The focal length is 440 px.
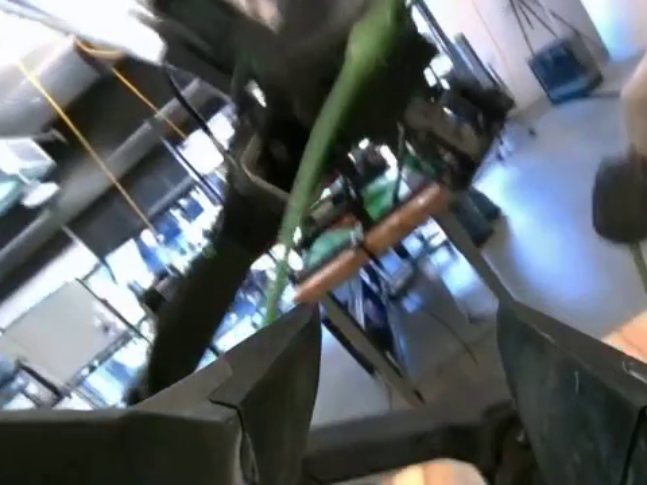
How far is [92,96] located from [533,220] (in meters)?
3.817

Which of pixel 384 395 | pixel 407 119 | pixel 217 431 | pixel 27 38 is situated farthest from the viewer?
pixel 27 38

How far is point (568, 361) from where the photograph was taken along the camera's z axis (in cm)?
7.0

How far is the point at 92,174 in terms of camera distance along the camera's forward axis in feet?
14.040

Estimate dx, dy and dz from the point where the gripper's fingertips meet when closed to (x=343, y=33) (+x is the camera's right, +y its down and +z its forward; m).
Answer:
(-0.013, -0.110, 0.080)

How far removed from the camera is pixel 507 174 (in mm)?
3493

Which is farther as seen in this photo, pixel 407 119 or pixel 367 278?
pixel 367 278

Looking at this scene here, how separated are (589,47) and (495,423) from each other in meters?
4.332

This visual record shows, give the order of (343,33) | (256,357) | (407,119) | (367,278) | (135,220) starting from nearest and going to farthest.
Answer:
(256,357) → (343,33) → (407,119) → (367,278) → (135,220)

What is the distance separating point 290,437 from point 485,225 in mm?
2978

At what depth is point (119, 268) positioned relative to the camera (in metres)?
4.526

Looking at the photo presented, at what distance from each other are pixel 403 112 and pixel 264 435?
18.9 cm

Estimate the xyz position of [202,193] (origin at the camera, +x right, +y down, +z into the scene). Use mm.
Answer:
(-1118, -461, 4242)

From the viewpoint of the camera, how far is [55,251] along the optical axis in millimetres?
4514

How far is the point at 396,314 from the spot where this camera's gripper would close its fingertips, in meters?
2.575

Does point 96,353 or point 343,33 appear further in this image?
point 96,353

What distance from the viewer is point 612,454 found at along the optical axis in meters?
0.059

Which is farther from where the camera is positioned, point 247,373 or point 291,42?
point 291,42

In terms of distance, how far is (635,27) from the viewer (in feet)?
9.476

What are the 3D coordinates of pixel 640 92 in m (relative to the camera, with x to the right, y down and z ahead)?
(1.399, -0.665, 1.780)

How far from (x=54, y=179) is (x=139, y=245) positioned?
94.7cm

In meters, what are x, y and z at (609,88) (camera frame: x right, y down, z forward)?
(2.362, -1.277, 3.361)

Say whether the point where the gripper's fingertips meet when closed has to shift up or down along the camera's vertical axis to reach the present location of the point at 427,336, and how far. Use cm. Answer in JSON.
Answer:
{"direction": "down", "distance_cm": 46.0}

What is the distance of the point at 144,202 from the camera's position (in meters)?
4.309

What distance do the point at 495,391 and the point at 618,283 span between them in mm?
1713

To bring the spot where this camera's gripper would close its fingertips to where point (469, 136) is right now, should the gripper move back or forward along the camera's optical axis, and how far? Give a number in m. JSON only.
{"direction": "forward", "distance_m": 0.123}

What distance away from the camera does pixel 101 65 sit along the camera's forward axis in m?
3.915
